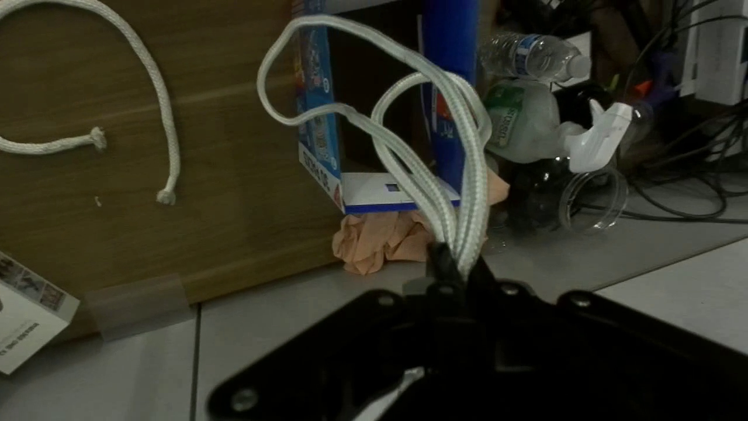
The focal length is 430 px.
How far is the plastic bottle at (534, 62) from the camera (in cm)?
56.4
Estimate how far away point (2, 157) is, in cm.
54.9
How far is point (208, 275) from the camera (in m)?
0.708
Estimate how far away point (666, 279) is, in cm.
69.8
